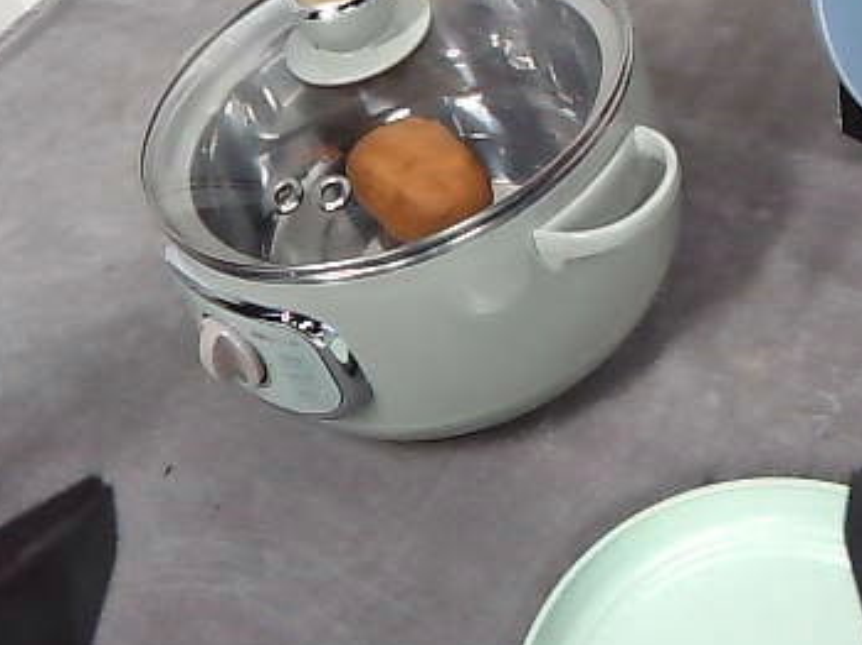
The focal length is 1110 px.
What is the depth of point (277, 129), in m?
0.553
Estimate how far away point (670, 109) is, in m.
0.661
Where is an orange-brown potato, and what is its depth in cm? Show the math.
Pixel: (421, 181)
Opposite edges: (361, 203), (467, 150)
Apparent size = √((467 − 361)² + (203 − 150)²) = 119 px
Actual size ≈ 6.0 cm
Depth = focal length × actual size / apparent size = 1110 × 6.0 / 119 = 56.0 cm
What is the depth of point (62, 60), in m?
0.909
